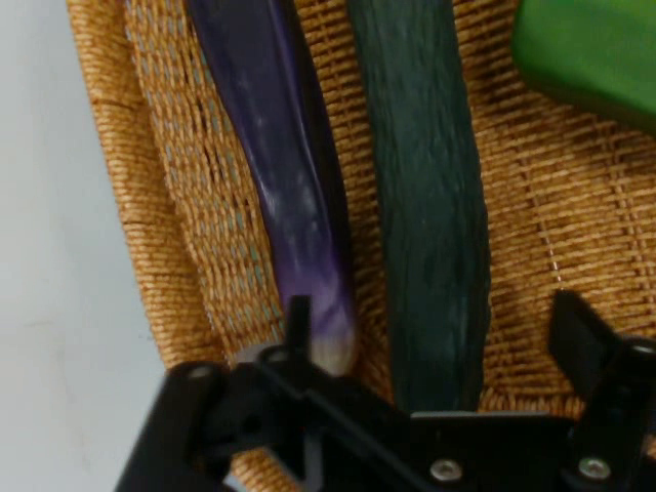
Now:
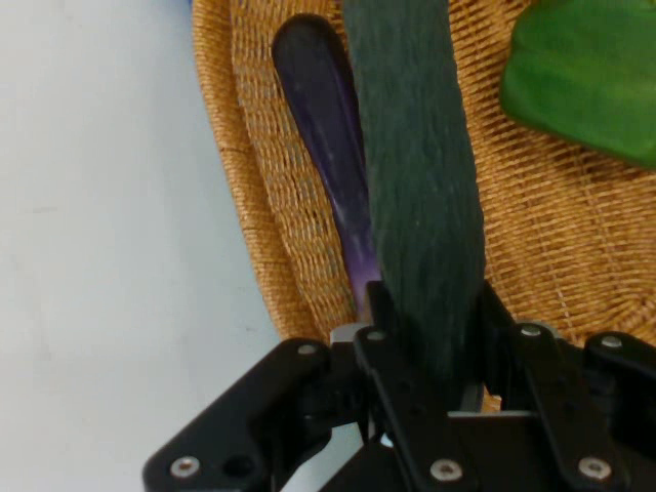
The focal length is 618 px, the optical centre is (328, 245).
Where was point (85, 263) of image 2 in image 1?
out of view
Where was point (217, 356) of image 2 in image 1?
[103, 384]
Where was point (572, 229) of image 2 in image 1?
[593, 238]
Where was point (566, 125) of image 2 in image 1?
[624, 84]
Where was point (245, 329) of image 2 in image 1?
[141, 350]
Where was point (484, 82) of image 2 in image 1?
[479, 27]
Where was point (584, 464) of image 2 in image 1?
on the gripper
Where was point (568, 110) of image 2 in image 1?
[628, 60]
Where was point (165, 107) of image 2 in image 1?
[39, 48]
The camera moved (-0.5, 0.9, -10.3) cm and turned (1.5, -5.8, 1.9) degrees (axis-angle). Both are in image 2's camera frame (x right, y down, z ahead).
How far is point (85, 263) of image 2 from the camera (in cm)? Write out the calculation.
In image 1: out of view, so can't triangulate
Estimated depth: about 49.5 cm
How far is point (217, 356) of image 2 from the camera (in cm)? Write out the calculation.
In image 1: (103, 384)
Lens distortion: small
Without the rotation = (103, 384) rotated by (-1.5, 5.8, -1.9) degrees = (175, 403)
Parallax in y = 403 - 356 = 47 px
Pixels from centre = 403 - 245 = 158 px
Depth = (focal length * move down - pixels from centre * move ahead) / parallax = (618 * 0.9 - 158 * (-10.3)) / 47 = (556.2 - (-1627.4)) / 47 = 2183.6 / 47 = 46.5 cm
